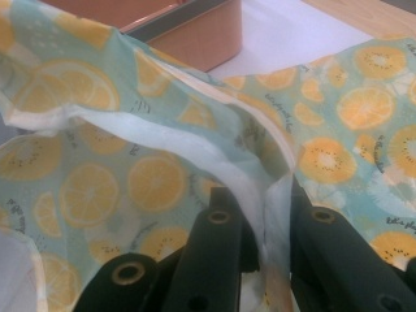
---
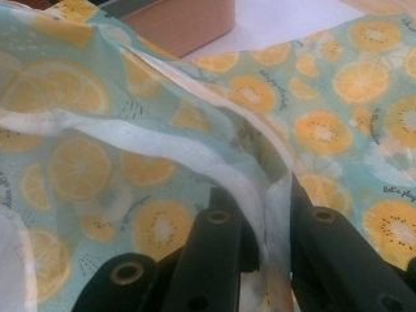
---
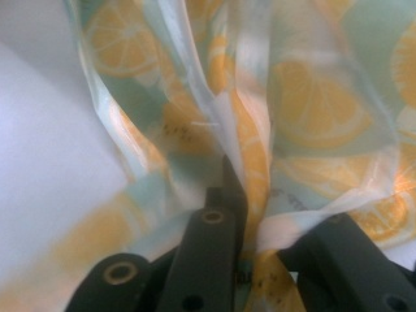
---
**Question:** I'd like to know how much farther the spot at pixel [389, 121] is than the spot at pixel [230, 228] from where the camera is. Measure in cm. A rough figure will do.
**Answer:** 3

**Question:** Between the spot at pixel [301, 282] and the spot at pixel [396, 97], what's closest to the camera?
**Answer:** spot at pixel [301, 282]

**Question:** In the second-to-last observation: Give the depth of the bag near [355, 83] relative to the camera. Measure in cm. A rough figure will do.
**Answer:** 24

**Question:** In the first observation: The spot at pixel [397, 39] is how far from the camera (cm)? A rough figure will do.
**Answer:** 27

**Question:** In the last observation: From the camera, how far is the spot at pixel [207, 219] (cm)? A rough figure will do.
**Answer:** 7

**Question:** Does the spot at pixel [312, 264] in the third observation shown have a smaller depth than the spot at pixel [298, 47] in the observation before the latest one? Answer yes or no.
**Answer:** Yes.

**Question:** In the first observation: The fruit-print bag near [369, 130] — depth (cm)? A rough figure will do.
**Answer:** 23

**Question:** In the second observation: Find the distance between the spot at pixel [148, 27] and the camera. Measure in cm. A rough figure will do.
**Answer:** 27

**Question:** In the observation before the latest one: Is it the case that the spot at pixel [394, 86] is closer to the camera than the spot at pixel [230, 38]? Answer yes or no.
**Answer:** Yes.

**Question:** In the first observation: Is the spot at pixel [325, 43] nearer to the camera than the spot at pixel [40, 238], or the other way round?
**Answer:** spot at pixel [40, 238]

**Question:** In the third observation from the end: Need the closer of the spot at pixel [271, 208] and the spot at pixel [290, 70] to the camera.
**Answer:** spot at pixel [271, 208]

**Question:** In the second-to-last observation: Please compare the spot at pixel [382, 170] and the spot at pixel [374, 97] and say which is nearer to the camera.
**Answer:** spot at pixel [382, 170]

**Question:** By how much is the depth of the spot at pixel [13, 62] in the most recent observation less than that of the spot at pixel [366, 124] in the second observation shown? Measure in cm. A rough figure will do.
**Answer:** 8

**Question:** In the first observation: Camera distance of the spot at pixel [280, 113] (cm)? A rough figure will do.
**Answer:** 26

